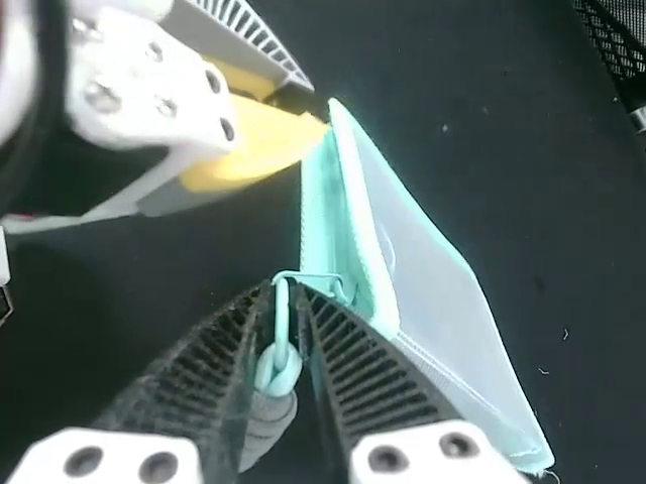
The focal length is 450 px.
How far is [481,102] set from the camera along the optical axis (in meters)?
0.355

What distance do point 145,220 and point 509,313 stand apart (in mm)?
252

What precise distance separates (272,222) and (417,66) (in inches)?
6.56

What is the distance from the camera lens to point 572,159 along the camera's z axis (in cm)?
37.0

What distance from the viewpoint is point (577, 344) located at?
33.9 centimetres

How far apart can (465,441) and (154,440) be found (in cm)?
5.3

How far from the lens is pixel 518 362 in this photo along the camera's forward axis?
1.055 ft

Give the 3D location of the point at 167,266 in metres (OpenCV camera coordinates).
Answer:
(-0.095, 0.014, 0.267)

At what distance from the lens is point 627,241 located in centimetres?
37.1

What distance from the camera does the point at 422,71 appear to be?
1.128 feet

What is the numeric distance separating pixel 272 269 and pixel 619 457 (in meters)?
0.288

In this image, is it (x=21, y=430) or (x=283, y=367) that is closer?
(x=283, y=367)

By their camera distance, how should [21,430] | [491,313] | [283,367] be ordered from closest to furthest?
[283,367]
[21,430]
[491,313]

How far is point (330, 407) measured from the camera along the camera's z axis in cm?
9.0

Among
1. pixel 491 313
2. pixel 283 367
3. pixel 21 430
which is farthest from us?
pixel 491 313

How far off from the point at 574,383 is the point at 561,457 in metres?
0.052

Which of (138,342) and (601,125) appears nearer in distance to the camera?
(138,342)

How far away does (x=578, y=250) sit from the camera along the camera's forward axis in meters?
0.355

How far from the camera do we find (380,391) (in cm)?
9.1

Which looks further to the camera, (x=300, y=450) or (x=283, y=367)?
(x=300, y=450)

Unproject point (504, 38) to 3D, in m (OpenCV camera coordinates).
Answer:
(0.143, -0.166, 0.373)

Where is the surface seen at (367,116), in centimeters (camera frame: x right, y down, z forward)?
(2.8, -8.9, 32.3)
